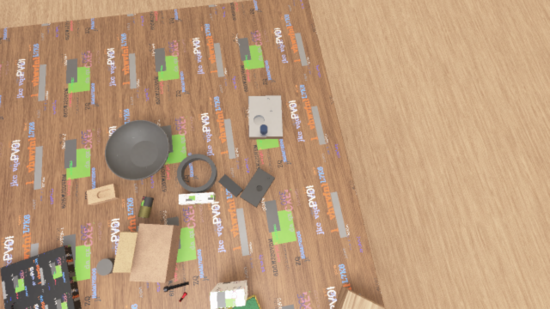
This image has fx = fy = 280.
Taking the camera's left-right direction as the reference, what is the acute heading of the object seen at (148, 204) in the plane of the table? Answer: 82 deg
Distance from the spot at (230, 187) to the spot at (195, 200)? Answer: 3.6 inches
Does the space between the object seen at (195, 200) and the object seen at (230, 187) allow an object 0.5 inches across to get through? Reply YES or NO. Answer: YES
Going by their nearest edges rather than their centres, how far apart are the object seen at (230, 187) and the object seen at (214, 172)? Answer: 0.4 inches
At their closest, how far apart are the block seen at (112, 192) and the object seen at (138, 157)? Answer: 1.1 inches
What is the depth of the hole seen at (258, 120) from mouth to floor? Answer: 0.5 inches
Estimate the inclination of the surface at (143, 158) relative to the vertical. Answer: 90 deg
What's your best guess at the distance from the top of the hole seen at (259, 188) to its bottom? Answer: 0.3 inches
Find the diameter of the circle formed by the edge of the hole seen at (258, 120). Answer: 1.2 inches
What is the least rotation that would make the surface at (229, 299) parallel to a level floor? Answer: 0 deg
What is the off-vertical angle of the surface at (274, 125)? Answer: 90 deg
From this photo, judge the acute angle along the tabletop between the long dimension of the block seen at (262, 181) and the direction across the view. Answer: 58 deg
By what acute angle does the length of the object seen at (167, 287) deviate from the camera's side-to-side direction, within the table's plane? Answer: 14 deg
